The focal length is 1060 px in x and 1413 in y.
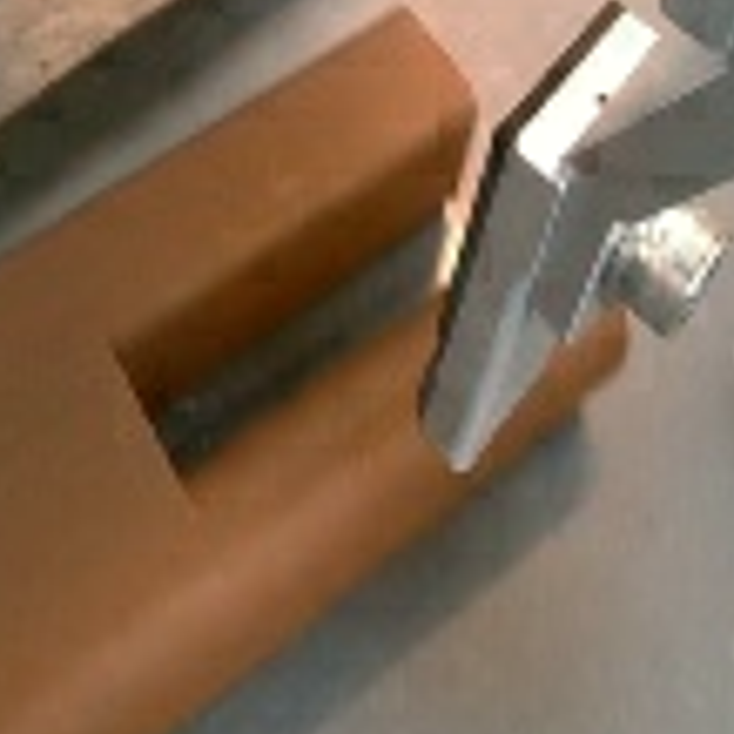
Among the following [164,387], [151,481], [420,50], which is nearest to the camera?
[151,481]

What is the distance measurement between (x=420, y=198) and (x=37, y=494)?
84 mm

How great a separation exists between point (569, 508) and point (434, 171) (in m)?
0.050

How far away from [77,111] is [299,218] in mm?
60

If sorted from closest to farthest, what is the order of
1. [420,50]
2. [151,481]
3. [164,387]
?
[151,481], [164,387], [420,50]

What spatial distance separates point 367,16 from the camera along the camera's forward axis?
0.230 metres

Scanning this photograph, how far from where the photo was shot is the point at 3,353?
0.155m

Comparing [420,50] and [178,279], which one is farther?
[420,50]

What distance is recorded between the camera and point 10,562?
141 millimetres

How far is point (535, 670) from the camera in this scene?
0.174m

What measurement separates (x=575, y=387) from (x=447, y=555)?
0.029m

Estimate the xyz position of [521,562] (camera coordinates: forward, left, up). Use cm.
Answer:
(18.2, -2.4, -2.4)

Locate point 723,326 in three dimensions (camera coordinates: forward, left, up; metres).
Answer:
(0.209, -0.064, 0.006)

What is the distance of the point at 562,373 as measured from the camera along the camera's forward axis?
0.573ft

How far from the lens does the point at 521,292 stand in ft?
0.406

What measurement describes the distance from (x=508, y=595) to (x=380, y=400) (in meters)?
0.036

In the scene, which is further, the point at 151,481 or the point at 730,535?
the point at 730,535

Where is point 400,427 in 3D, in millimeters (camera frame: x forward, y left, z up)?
(161, -4, -7)

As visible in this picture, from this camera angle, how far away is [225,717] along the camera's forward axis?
0.531 feet

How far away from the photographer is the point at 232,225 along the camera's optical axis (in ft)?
0.562

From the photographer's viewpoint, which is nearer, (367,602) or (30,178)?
(367,602)

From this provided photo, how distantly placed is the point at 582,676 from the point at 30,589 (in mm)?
87

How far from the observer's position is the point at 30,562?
0.142 m
